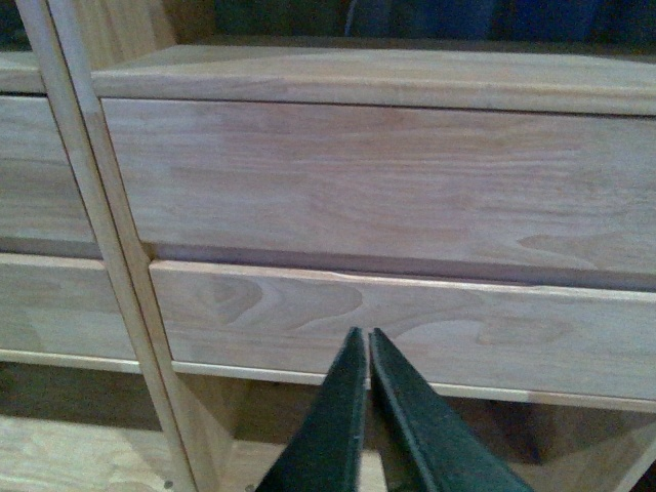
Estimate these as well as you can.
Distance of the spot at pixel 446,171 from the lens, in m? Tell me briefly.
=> Somewhere near 0.320 metres.
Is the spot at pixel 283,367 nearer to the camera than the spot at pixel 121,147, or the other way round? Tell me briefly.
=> The spot at pixel 121,147, by the look of it.
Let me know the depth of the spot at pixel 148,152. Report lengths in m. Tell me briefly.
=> Roughly 0.339 metres from the viewpoint.
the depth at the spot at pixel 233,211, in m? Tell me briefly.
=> It's roughly 0.362 metres from the lens.
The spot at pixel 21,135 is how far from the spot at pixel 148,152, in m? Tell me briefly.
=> Roughly 0.112 metres.
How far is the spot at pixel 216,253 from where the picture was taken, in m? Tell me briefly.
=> Around 0.402 metres.
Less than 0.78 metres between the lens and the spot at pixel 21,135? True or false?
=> True
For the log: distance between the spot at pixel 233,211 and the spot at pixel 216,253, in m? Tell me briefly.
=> Estimated: 0.060 metres.
